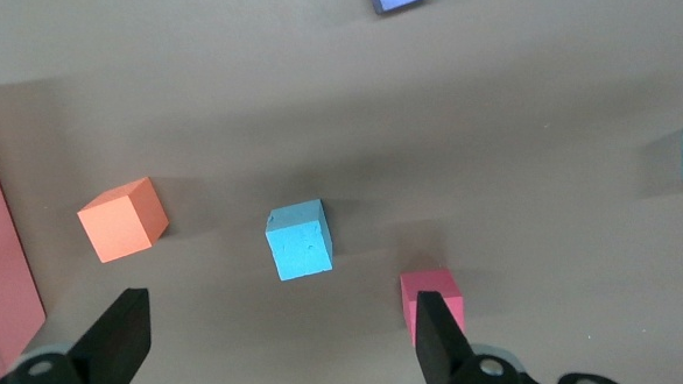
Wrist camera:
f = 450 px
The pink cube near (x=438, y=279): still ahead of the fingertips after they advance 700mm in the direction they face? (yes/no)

No

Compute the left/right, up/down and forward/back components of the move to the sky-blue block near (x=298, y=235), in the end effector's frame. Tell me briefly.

Shift 5mm left, 73mm down and 300mm forward.

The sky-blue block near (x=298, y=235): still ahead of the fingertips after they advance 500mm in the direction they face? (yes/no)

No

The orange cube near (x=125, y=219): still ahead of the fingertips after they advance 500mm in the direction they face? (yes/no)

No

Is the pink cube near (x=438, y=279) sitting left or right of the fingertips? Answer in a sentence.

Measured against the claw, the pink cube near (x=438, y=279) lies right.

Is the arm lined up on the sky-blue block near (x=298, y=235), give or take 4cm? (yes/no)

No

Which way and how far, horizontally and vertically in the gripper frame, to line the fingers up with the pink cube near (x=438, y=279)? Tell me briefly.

You'd move 155mm right and 143mm down.

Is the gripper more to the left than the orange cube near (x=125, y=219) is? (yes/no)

No

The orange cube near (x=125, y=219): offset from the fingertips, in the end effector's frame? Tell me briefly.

The gripper should go 187mm left, 57mm down and 301mm forward.

